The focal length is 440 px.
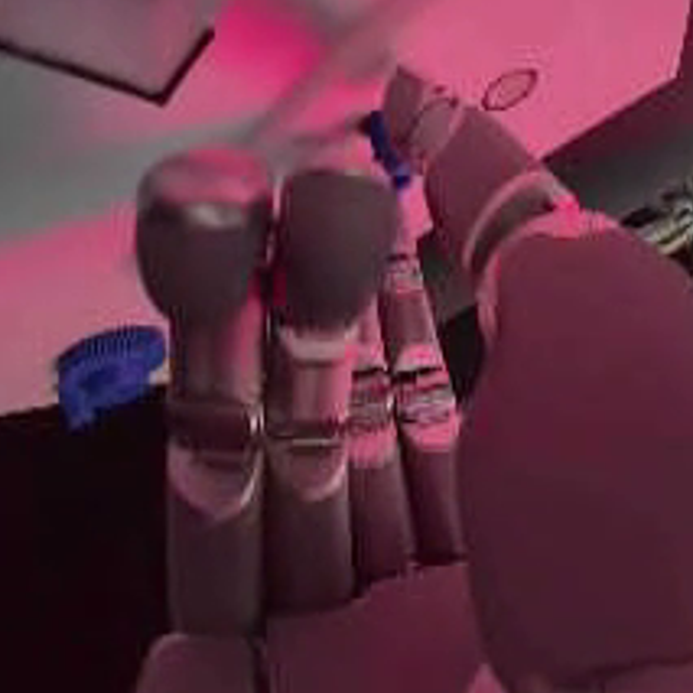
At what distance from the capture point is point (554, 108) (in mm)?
172

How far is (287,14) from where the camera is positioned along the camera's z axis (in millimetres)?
92

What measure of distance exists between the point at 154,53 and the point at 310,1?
3.9cm

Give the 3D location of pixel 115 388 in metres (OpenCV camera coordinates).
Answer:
(-0.129, 0.020, 0.236)

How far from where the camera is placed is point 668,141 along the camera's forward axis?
282 mm

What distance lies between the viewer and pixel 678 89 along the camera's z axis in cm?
19.5

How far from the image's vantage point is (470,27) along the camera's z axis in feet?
0.361

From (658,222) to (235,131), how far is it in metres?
1.627

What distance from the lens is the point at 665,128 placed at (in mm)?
252

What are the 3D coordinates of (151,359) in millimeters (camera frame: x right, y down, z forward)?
(-109, 7, 241)

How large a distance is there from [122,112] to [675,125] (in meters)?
0.349

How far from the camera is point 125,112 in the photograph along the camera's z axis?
0.100 metres

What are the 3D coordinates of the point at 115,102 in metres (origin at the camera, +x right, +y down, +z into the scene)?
(-0.058, -0.043, 0.095)

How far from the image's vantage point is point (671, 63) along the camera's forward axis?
0.164m

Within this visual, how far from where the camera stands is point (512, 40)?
0.120m
